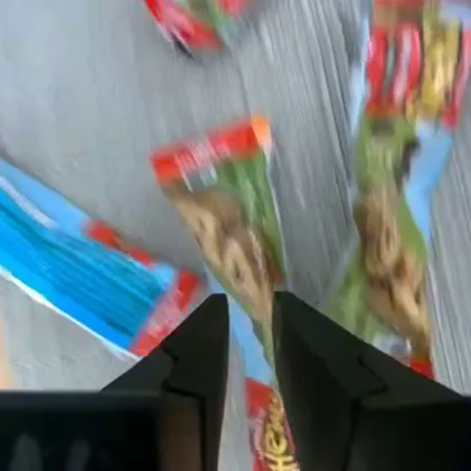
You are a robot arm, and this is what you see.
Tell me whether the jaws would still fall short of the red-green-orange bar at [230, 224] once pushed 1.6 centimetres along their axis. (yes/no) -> Yes
